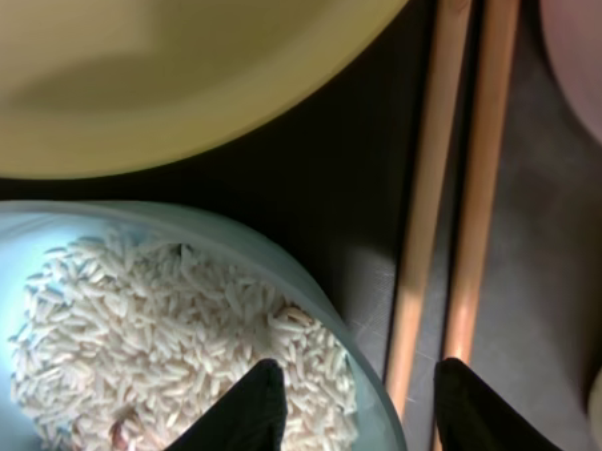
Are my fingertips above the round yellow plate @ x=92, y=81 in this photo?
no

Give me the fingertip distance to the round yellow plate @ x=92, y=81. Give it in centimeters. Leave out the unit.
9.3

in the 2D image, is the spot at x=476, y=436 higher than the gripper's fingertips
no

